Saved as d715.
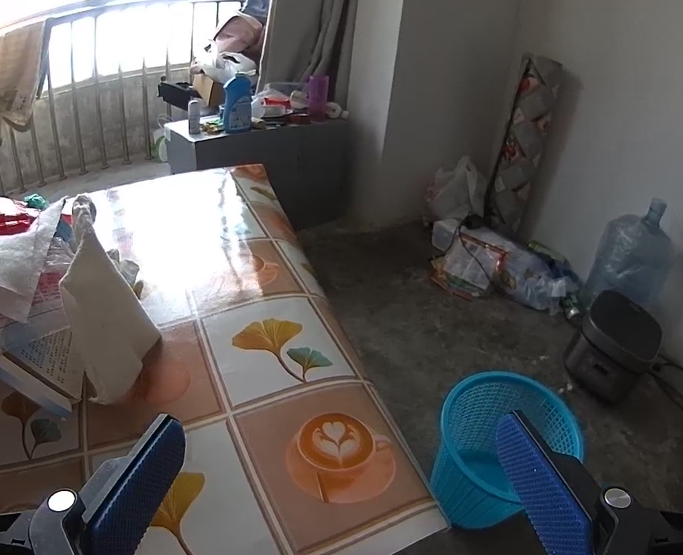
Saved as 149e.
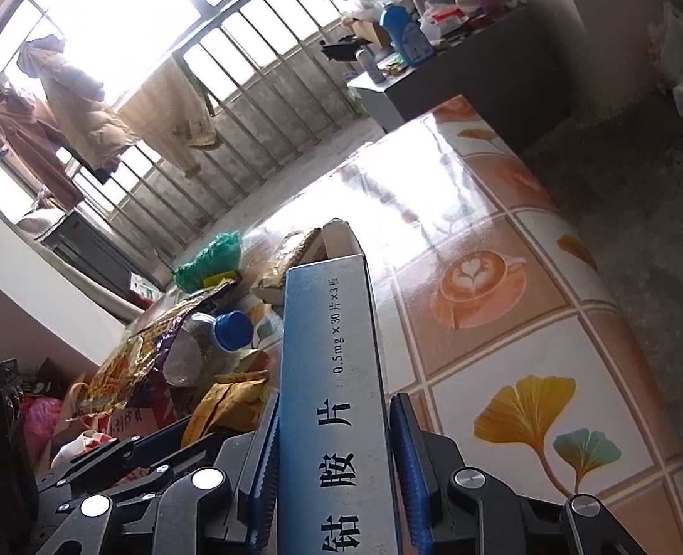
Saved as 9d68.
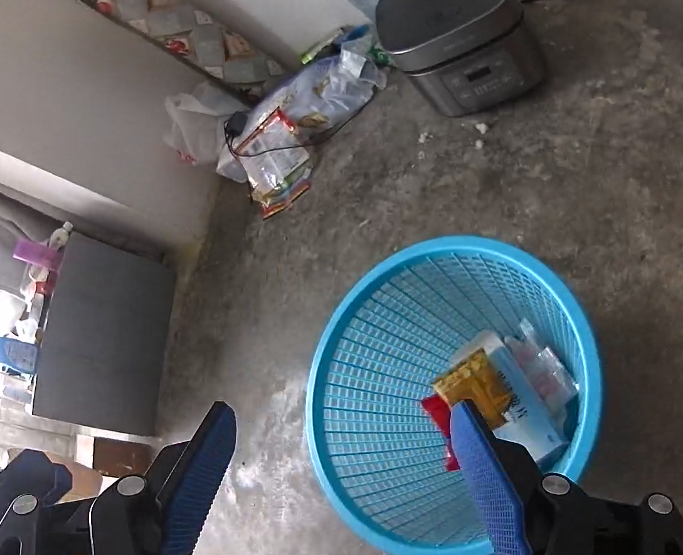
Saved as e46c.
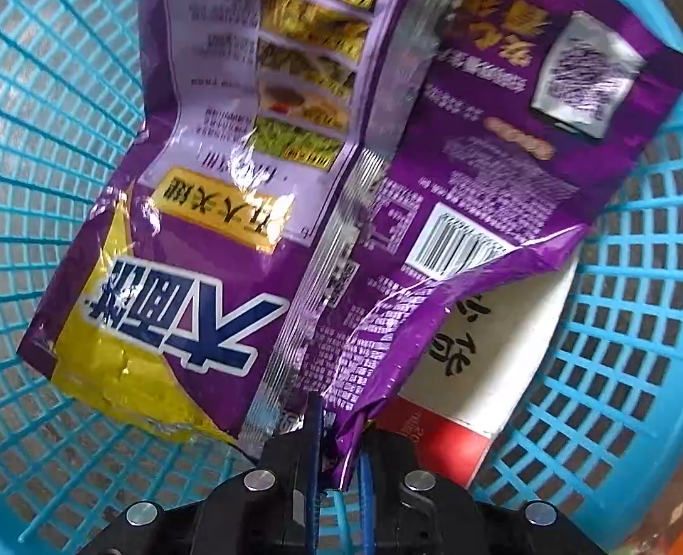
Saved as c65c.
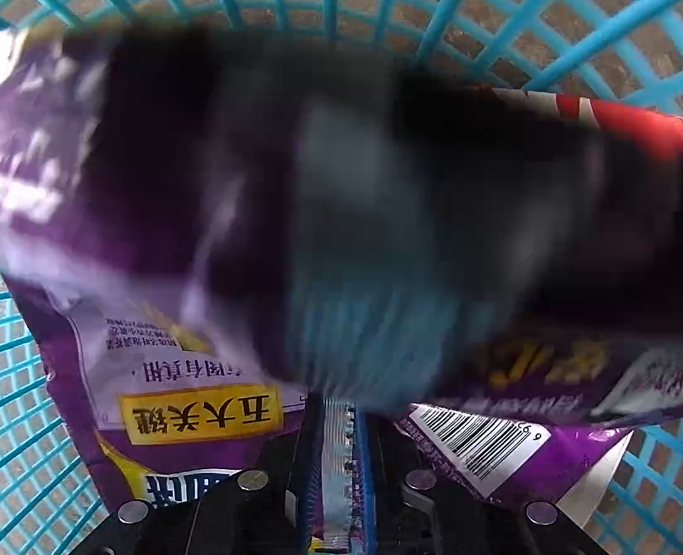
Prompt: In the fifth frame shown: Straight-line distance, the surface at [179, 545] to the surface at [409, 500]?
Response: 4.8 cm

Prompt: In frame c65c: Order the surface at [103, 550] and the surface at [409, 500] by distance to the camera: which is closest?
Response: The surface at [103, 550]

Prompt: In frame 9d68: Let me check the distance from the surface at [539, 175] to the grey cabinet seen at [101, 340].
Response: 112.9 cm

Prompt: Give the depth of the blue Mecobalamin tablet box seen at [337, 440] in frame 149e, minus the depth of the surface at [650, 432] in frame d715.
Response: -63.9 cm

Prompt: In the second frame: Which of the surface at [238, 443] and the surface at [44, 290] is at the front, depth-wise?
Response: The surface at [238, 443]

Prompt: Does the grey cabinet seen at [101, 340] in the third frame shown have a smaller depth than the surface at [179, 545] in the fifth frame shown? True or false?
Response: False

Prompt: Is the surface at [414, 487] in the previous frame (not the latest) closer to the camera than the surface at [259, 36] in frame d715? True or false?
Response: True

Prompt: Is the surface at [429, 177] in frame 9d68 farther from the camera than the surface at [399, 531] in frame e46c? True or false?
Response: True

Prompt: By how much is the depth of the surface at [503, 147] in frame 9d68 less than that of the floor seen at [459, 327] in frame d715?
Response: 47.2 cm

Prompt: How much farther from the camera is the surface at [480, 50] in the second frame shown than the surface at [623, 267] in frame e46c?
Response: 74.5 cm

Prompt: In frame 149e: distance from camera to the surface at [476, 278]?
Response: 23.3 cm

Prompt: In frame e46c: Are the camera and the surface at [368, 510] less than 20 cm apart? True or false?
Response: True

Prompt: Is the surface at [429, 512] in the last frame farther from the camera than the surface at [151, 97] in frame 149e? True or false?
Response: False

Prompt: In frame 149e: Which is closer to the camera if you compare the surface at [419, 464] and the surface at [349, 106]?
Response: The surface at [419, 464]

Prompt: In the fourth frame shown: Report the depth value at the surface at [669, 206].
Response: 10.4 cm

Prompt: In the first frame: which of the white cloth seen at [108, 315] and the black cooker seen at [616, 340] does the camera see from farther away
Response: The black cooker

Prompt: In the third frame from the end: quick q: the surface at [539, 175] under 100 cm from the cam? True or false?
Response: True

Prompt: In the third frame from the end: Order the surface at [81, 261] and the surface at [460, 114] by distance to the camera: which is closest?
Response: The surface at [460, 114]

